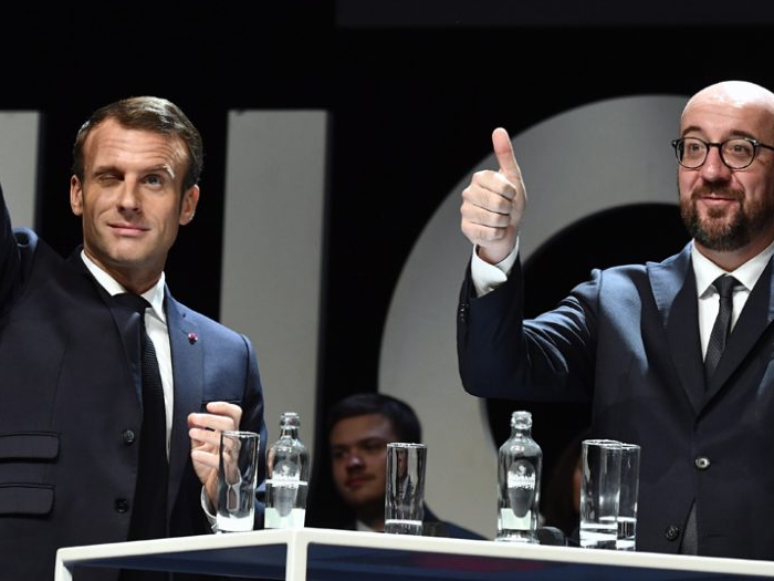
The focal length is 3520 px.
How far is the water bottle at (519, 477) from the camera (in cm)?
577.3
